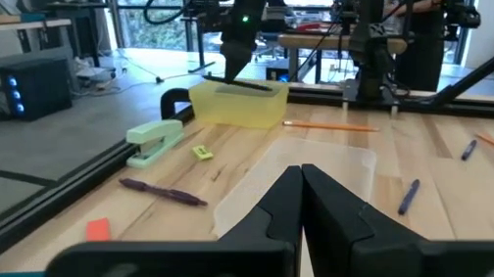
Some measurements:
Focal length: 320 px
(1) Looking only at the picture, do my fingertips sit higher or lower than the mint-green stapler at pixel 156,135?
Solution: lower
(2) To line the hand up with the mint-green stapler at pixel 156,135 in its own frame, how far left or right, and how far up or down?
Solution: 0.191 m left / 0.133 m down
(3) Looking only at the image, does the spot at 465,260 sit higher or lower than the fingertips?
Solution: lower
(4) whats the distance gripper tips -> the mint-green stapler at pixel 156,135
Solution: 0.434 m
